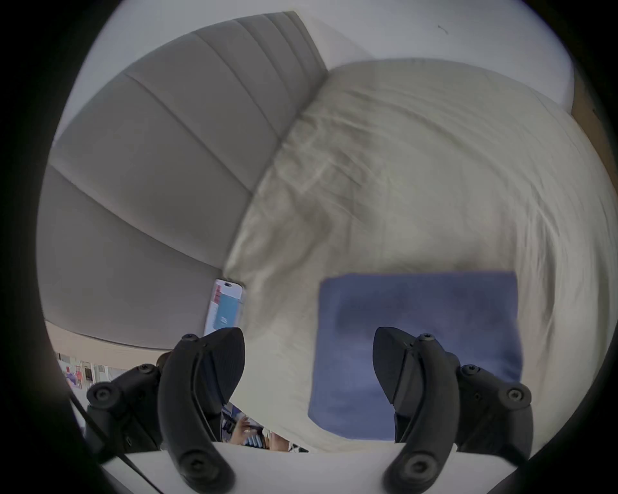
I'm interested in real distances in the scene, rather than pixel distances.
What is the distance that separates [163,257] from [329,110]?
1.550ft

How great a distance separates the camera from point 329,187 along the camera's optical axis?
0.27 m

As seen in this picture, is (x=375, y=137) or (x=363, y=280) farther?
(x=375, y=137)

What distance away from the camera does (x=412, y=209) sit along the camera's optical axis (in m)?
0.20

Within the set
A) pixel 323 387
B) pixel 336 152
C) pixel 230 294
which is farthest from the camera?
pixel 336 152

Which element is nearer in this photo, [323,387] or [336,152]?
[323,387]

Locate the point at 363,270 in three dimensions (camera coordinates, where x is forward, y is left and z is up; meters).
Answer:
(0.199, -0.061, -0.026)

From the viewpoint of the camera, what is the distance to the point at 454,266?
6.09 inches

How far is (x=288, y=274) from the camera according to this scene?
239 millimetres

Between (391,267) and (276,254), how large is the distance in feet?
0.52

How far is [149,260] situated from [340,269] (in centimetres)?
25.8

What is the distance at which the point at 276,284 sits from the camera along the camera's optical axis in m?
0.24

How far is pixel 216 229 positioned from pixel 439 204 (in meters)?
0.34

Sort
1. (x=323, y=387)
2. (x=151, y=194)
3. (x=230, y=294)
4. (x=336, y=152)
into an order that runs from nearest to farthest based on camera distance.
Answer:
(x=323, y=387), (x=151, y=194), (x=230, y=294), (x=336, y=152)

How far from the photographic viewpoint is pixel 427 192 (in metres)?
0.20

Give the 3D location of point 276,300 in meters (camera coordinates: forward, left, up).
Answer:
(0.230, 0.043, -0.070)

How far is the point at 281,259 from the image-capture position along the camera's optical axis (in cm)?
25.3

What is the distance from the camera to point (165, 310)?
0.687ft

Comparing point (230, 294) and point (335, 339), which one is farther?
point (230, 294)

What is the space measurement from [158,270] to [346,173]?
31.6 centimetres

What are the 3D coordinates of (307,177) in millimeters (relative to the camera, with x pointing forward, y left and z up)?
(297, 4, 121)

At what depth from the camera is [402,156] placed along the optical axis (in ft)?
0.76

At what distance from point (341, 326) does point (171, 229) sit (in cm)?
26.1
